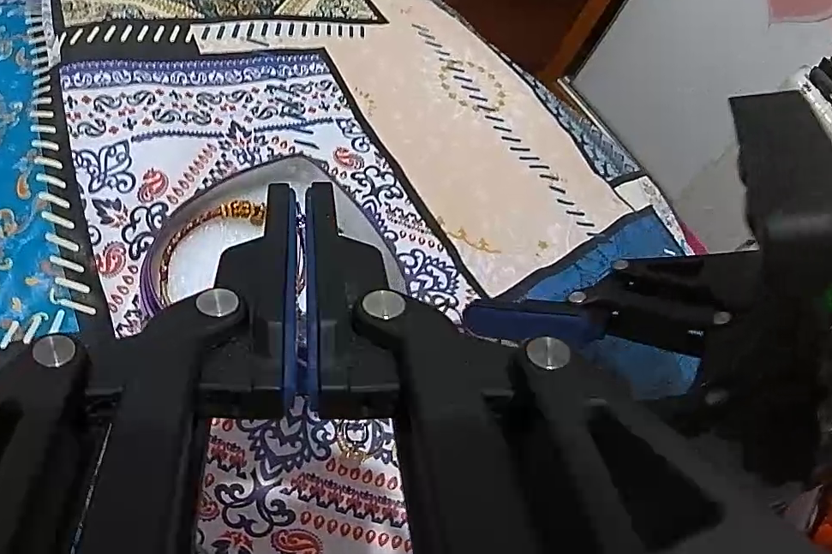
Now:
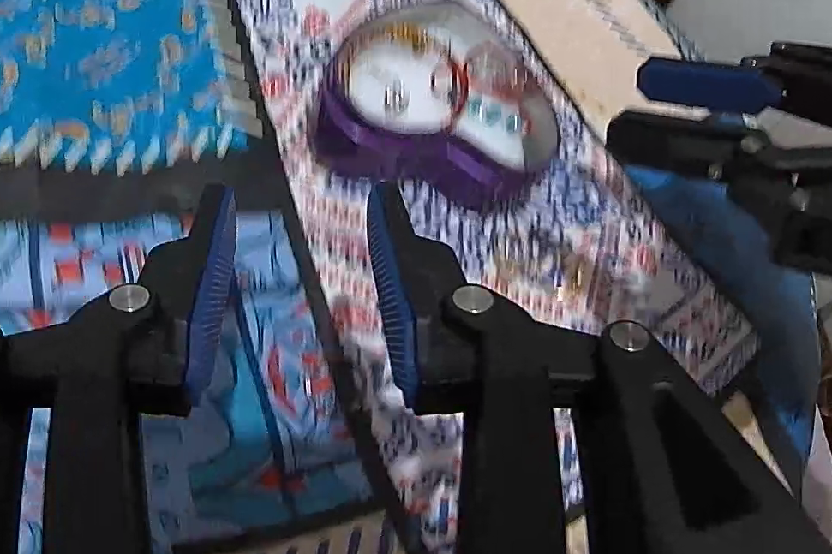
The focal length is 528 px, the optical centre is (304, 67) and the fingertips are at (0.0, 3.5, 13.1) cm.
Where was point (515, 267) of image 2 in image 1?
[358, 450]
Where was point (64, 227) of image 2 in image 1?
out of view
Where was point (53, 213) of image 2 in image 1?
out of view
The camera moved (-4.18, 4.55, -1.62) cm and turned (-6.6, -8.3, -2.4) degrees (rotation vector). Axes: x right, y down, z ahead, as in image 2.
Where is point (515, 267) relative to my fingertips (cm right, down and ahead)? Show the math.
Same point in image 1: (358, 450)
Lens distortion: too large to triangulate
Depth by eye ≈ 18.7 cm
Right of the camera ≈ 8.4 cm
Down from the camera ≈ 8.0 cm
From the fingertips = (right, down, depth) - fingertips = (8.4, 8.0, 18.7) - (0.0, 3.5, 13.1) = (8.4, 4.5, 5.6) cm
Would closing now pinch that exact spot? no
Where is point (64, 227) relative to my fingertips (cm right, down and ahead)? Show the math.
Same point in image 1: out of view, so can't triangulate
Depth by eye ≈ 16.1 cm
Right of the camera ≈ -8.2 cm
Down from the camera ≈ 5.5 cm
From the fingertips = (right, down, depth) - fingertips = (-8.2, 5.5, 16.1) - (0.0, 3.5, 13.1) = (-8.2, 2.0, 3.0) cm
Would closing now pinch that exact spot? no
